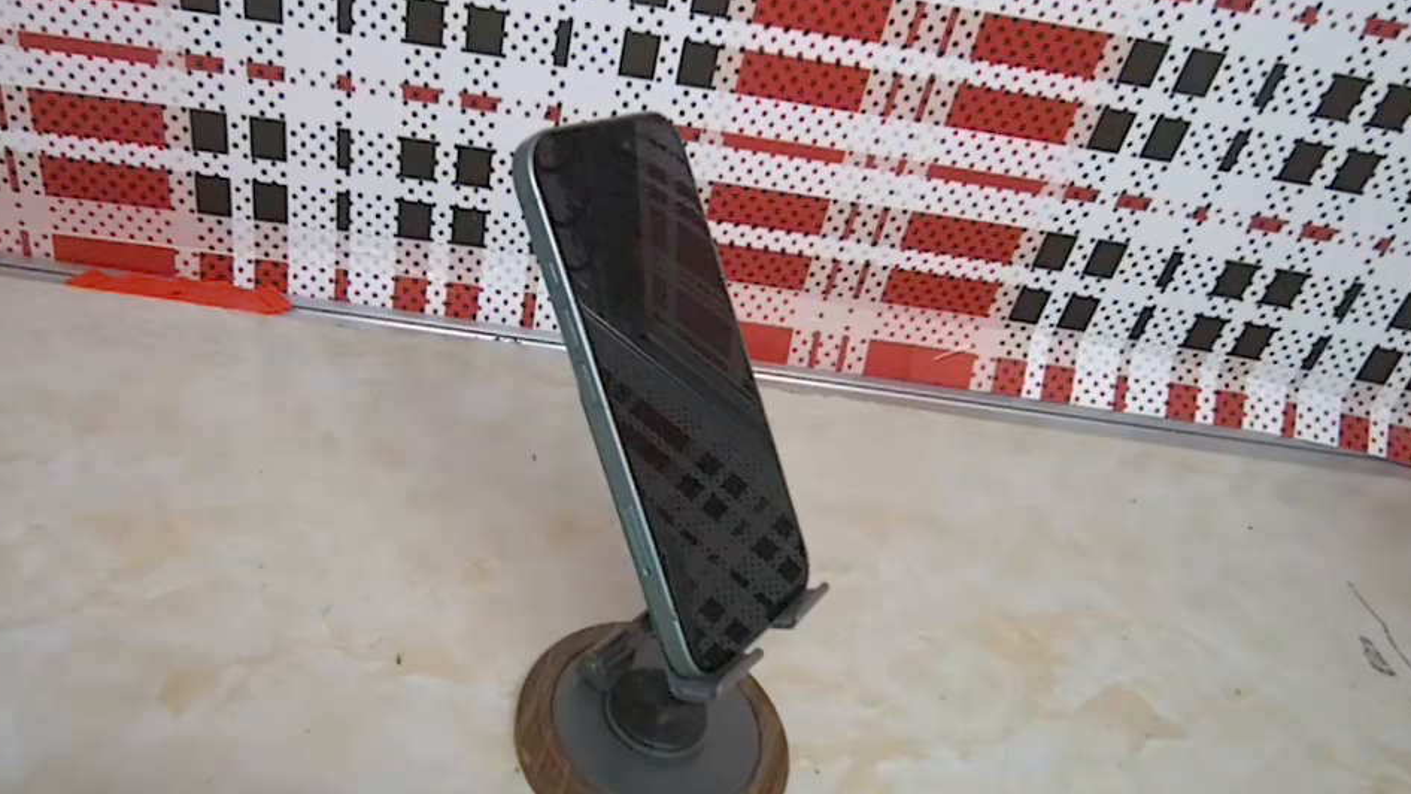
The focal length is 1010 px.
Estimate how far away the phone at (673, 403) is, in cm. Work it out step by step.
Real span ~ 14.7 cm
Edges: (586, 122), (749, 647)
Span in the image = sqrt((749 - 586)**2 + (647 - 122)**2) = 550 px
Depth = focal length * real span / span in the image = 1010 * 14.7 / 550 = 27.0 cm
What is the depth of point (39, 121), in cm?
53.0
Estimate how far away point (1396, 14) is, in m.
0.498
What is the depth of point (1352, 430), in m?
0.627
